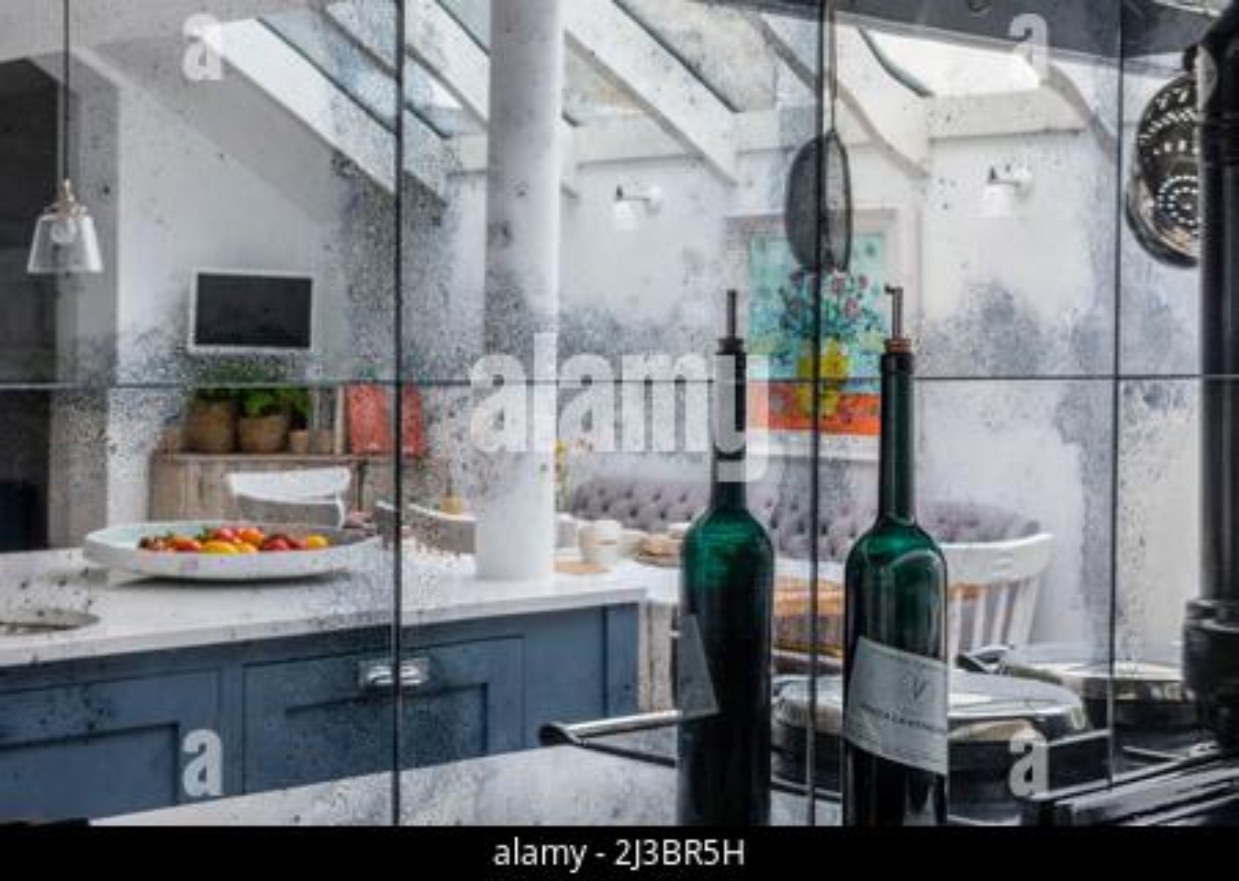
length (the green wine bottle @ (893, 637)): 0.35 m
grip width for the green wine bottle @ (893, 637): 0.06 m
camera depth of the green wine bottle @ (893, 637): 1.62 m
